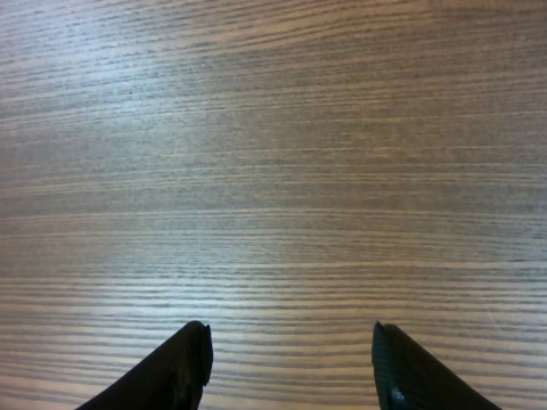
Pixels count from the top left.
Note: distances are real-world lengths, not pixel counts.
Judging from the image, how far is pixel x=156, y=195 from pixel x=242, y=85?

Roughly 0.084 metres.

In terms of distance to the camera, which is greater: pixel x=137, y=96 or pixel x=84, y=335?

Pixel x=84, y=335.

camera to pixel x=497, y=27 distance pls

Roughly 0.156 metres.

Which one is closer up, pixel x=156, y=195 or pixel x=423, y=393?

Pixel x=423, y=393.

Give me the depth of pixel x=66, y=38.

Roughly 0.208 metres.

